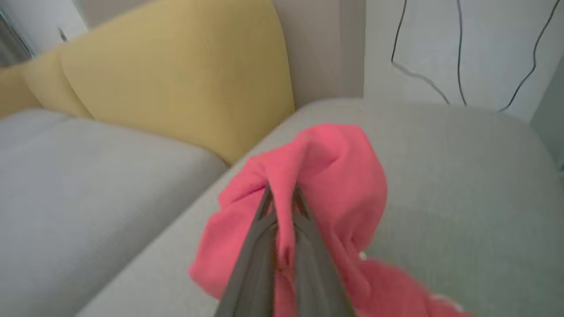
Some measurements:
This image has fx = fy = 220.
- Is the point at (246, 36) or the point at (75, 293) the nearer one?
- the point at (75, 293)
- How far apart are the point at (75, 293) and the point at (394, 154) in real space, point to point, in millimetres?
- 564 millimetres
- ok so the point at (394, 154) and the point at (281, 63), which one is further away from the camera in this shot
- the point at (281, 63)
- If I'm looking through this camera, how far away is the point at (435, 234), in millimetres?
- 230 millimetres
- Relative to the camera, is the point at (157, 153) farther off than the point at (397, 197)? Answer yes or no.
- yes
